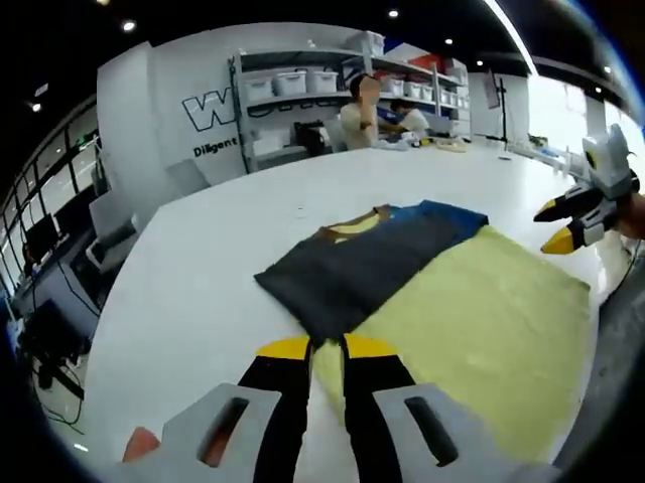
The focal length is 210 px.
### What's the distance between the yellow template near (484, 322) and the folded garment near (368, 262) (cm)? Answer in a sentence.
A straight line from the yellow template near (484, 322) to the folded garment near (368, 262) would be 16.2 cm long.

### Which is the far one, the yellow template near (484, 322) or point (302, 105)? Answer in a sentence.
Of the yellow template near (484, 322) and point (302, 105), the camera is farther from point (302, 105).

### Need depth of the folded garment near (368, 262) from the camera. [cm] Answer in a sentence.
Along the camera's viewing axis, the folded garment near (368, 262) is 26.9 cm out.

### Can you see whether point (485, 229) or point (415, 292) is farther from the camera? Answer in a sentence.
Of point (485, 229) and point (415, 292), the more distant from the viewpoint is point (485, 229).

